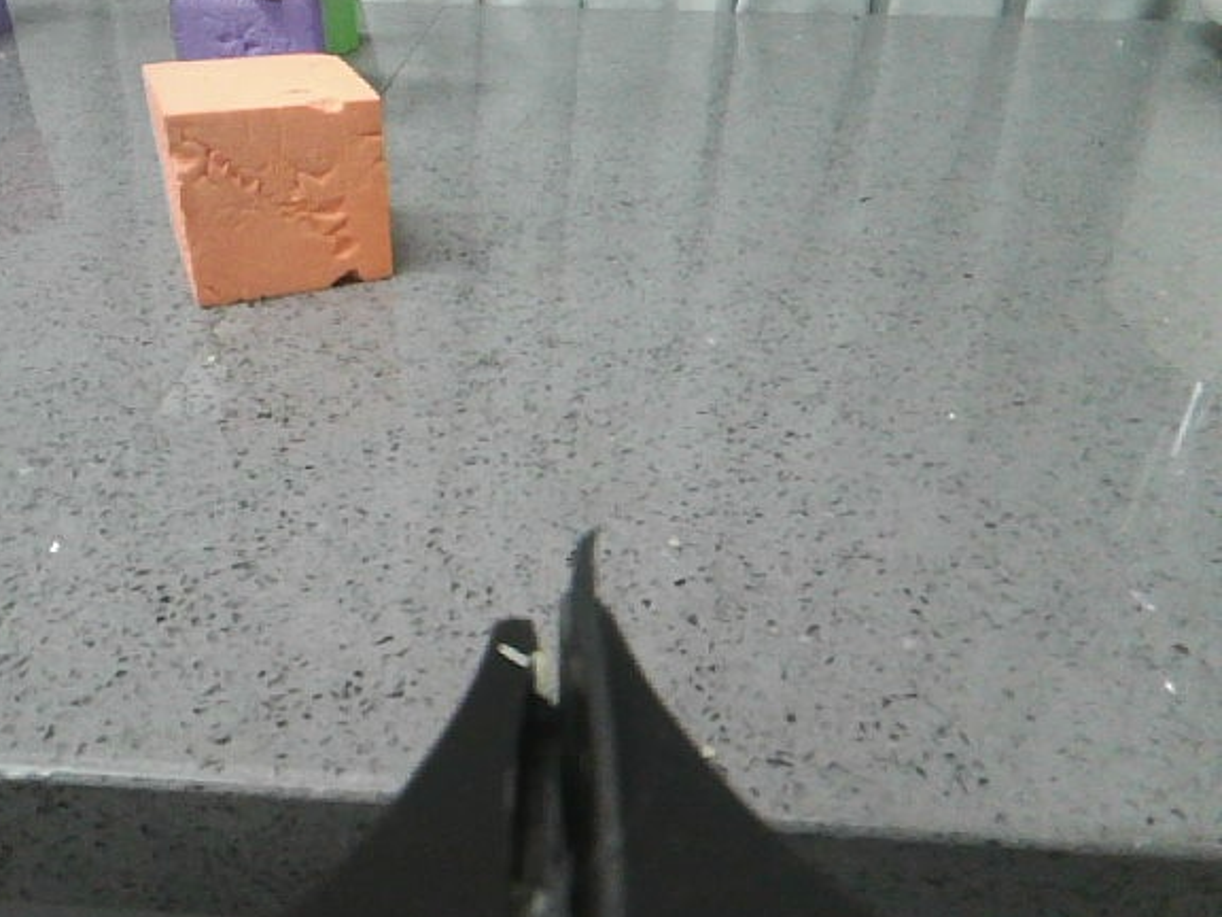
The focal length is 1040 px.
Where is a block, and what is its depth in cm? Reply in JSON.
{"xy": [272, 136], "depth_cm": 30.7}
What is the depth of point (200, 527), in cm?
23.5
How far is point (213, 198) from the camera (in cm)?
30.9
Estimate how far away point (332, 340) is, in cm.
30.9
